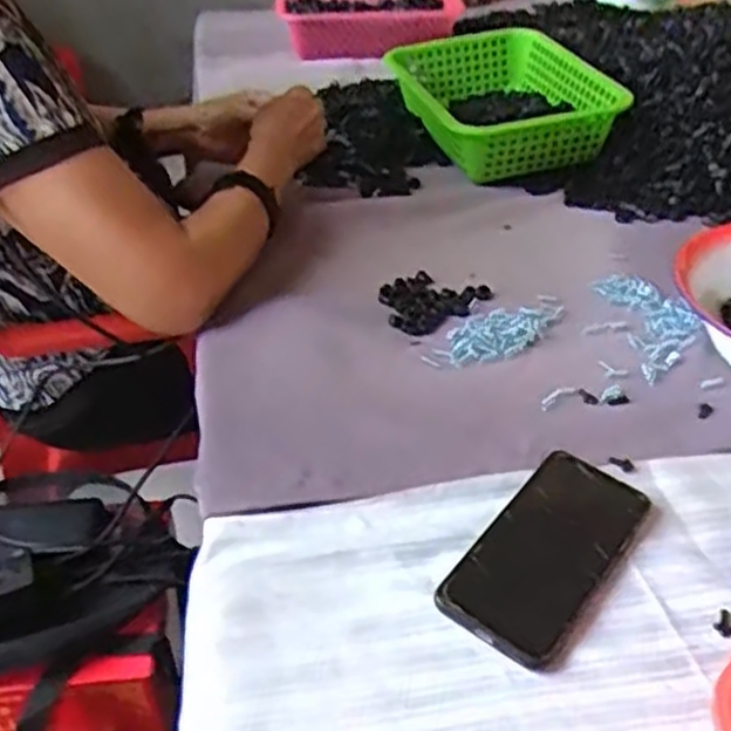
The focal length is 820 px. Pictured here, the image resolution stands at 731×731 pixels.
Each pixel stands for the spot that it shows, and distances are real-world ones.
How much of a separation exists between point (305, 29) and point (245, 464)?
0.893m

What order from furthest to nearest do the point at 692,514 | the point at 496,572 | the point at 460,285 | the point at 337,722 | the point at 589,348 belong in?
the point at 460,285 → the point at 589,348 → the point at 692,514 → the point at 496,572 → the point at 337,722

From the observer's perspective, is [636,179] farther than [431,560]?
Yes

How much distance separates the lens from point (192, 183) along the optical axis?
0.945m

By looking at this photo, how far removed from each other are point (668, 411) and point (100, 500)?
21.02 inches

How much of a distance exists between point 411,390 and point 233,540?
195 mm

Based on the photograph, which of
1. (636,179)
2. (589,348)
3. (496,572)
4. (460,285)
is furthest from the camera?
(636,179)

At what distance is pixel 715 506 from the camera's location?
1.788ft

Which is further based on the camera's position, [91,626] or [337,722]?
[91,626]

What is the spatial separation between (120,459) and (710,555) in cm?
57.6

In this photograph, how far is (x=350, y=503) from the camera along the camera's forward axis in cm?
54.7

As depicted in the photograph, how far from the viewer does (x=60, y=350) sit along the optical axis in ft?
2.491

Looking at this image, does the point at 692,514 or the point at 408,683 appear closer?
the point at 408,683

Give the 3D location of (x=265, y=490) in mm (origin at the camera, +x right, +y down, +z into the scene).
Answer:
(-67, 84, 553)

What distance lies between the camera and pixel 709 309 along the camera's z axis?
0.706 metres

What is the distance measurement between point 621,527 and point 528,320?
0.787 feet

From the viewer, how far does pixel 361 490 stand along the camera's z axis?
0.557m

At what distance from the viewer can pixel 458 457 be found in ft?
1.898

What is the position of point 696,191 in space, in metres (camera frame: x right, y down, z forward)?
(0.355, -0.187, 0.888)

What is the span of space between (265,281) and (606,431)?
0.355 meters

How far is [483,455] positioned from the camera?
58.3 cm

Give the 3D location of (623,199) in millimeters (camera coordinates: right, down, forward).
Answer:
(280, -179, 895)

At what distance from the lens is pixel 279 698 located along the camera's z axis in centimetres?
44.0
